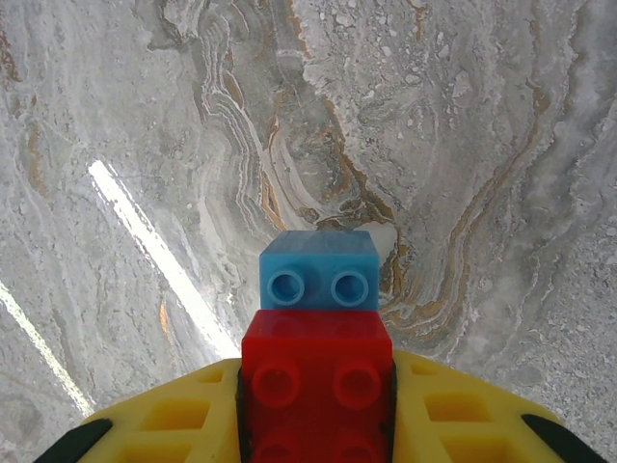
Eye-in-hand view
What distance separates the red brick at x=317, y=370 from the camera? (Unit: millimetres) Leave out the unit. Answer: 77
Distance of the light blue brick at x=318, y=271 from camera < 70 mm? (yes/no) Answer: no
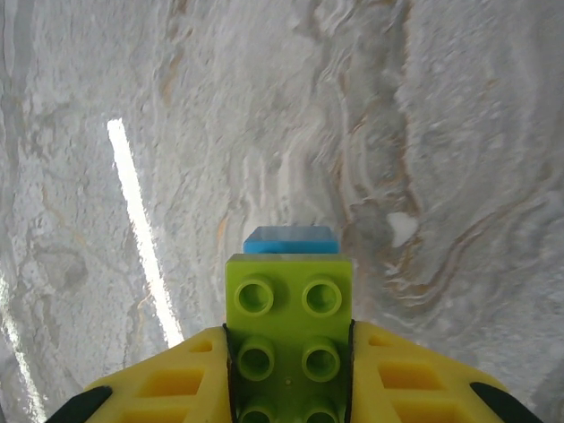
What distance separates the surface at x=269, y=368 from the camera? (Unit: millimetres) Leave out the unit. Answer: 78
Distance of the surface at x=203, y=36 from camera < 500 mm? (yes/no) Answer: yes
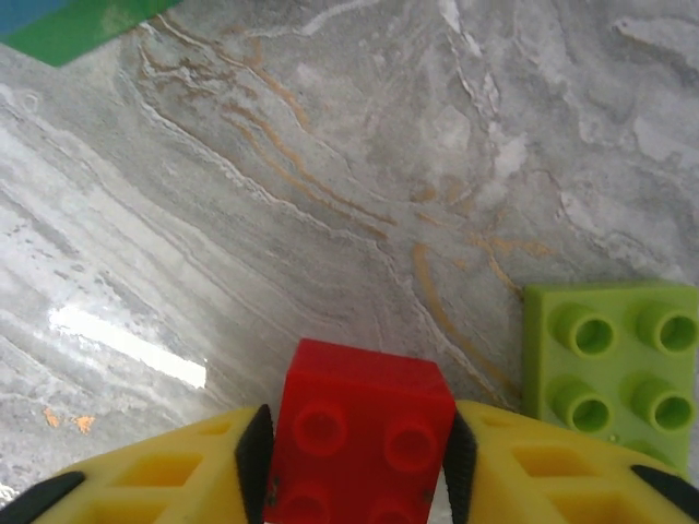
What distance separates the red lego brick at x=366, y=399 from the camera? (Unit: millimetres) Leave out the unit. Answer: 77
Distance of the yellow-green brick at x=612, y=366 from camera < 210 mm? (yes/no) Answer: yes
